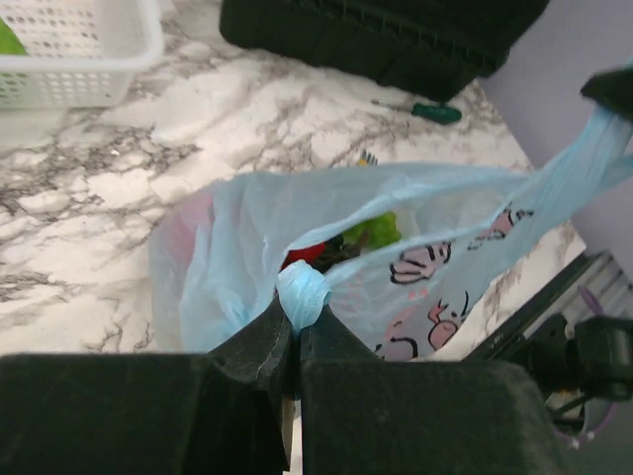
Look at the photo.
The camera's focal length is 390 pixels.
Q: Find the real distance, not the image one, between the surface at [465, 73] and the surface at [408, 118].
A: 0.102 m.
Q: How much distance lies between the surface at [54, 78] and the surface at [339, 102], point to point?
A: 0.353 m.
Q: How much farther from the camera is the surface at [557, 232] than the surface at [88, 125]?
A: 0.260 m.
